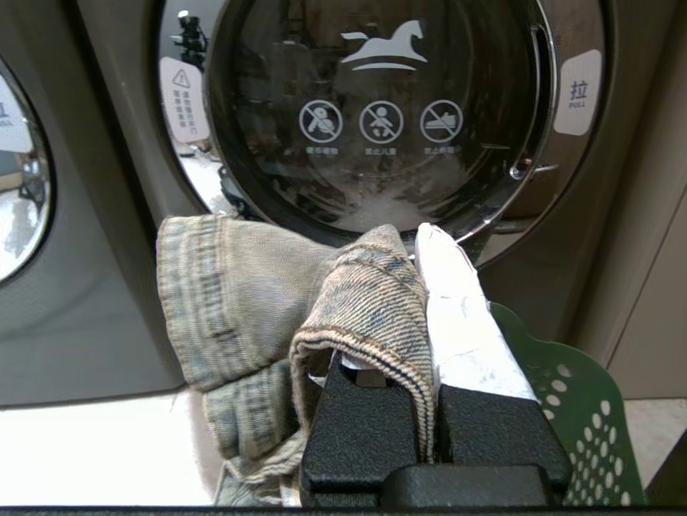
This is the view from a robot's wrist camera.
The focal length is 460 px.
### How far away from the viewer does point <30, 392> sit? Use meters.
0.894 meters.

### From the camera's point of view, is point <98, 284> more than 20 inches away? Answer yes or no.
Yes.

